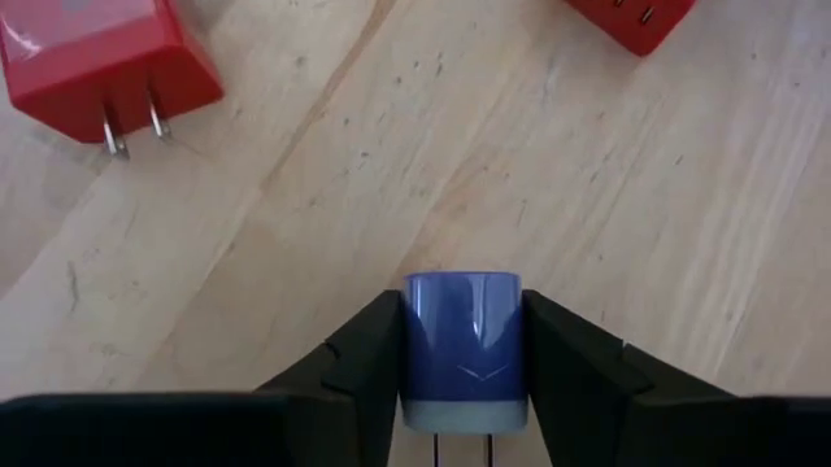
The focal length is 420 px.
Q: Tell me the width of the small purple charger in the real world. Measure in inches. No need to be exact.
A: 1
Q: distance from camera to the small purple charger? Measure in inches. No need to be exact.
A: 3
